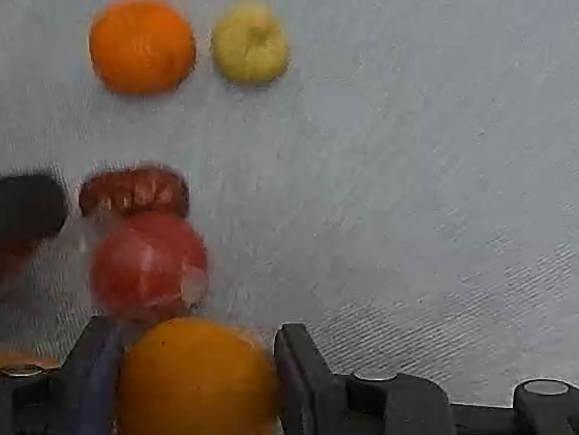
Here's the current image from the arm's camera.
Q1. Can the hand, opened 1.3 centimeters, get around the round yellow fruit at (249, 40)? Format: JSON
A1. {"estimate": false}

